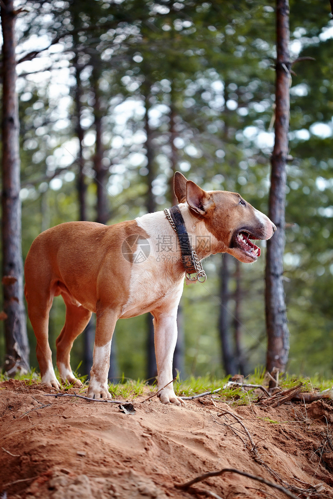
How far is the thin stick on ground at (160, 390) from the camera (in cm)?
433.0
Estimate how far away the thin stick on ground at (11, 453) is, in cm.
289.3
